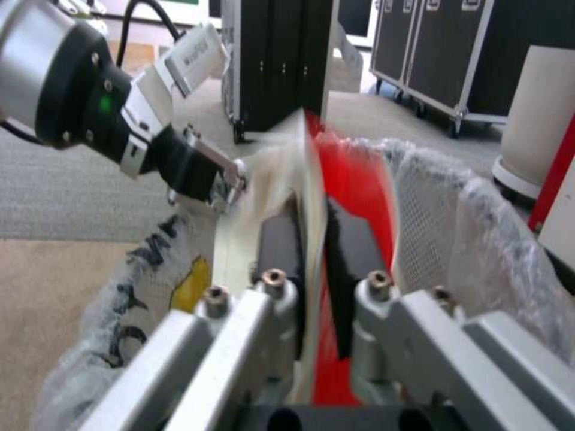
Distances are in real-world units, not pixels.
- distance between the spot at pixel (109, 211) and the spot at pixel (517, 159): 165.0 centimeters
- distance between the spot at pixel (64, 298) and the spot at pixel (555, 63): 172.3 centimeters
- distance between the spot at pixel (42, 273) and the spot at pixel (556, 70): 176.5 centimeters
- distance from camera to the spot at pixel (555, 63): 114.6 centimeters
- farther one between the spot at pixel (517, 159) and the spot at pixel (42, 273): the spot at pixel (517, 159)
